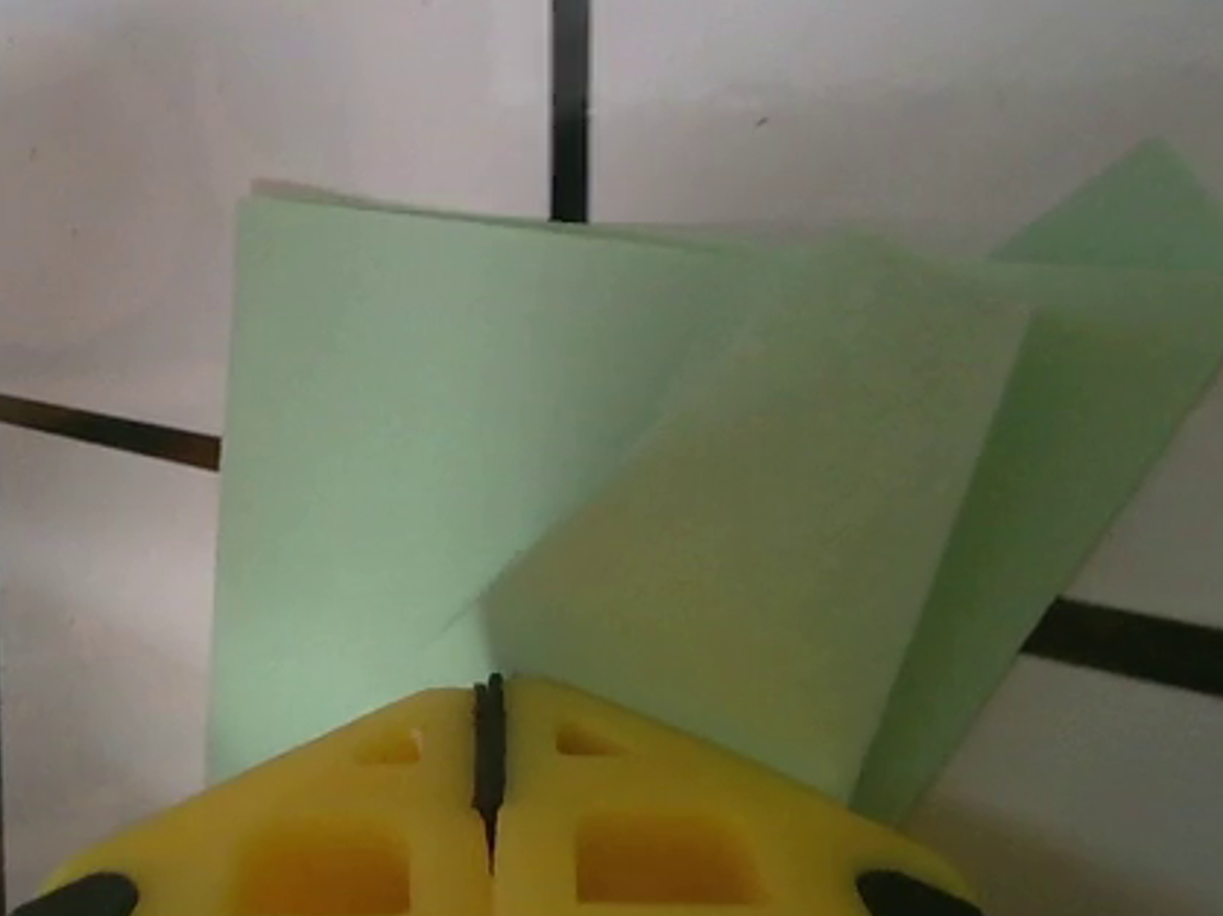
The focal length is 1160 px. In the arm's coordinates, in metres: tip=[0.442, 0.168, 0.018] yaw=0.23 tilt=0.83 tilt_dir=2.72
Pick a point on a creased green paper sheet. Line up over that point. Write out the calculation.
Creased green paper sheet: at (446, 376)
Going straight down, the gripper lands at: (535, 736)
Gap right in the image ≈ -0.007 m
Gap up in the image ≈ 0.030 m
Image right, in the arm's axes = (cos(yaw), sin(yaw)) = (cos(0.23), sin(0.23)) = (0.974, 0.228)
Image up, in the arm's axes = (-sin(yaw), cos(yaw)) = (-0.228, 0.974)
Move = gap right × image right + gap up × image up = -0.007 × (0.974, 0.228) + 0.030 × (-0.228, 0.974) = (-0.014, 0.028) m
New position = tip + move = (0.442, 0.168) + (-0.014, 0.028) = (0.428, 0.196) m
Length of the move = √((-0.014)² + 0.028²) = 0.031 m
Lined up to begin with (within 0.02 m)? 0.031 ≥ 0.02, so no
